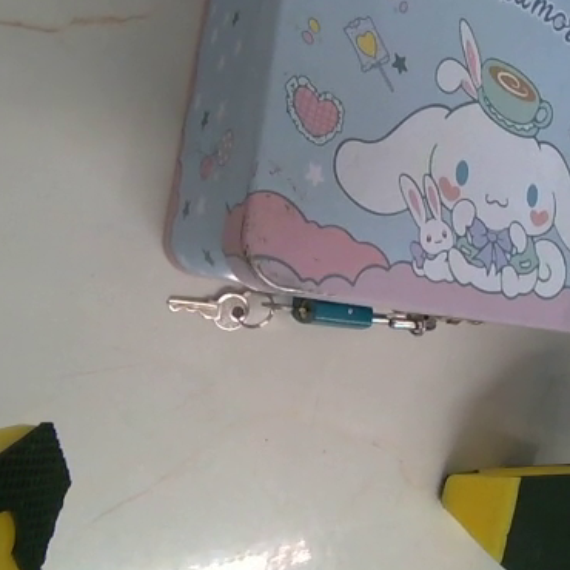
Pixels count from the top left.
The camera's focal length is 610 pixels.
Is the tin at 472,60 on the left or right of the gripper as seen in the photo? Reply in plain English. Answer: right
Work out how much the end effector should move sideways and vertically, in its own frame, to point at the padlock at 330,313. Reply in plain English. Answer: It's 0.010 metres left and 0.057 metres down in the gripper's frame.
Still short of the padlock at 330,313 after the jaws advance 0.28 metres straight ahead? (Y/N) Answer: N.
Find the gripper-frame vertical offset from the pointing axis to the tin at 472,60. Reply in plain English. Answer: Looks like 0.036 metres up.
